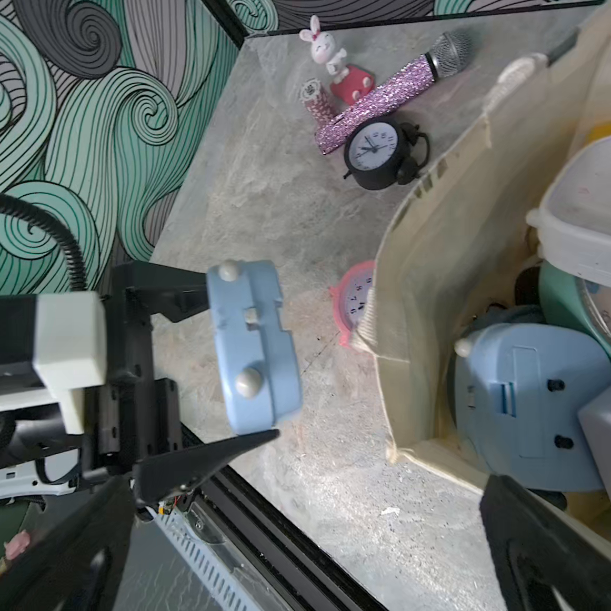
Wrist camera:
Q1. If rows were numbered upward starting from the bottom edge, which of the red toy or the light blue alarm clock near (257, 333) would be in a higher-numbered row?
A1. the red toy

Q2. To help a person at the camera spot the small black clock near (374, 152), should I tell them it's right or left of the light blue alarm clock near (257, 333)?
A2. right

Q3. To keep a tool well away from the small black clock near (374, 152), on which side of the light blue alarm clock near (257, 333) should it wait, left or right in the image?
A3. left

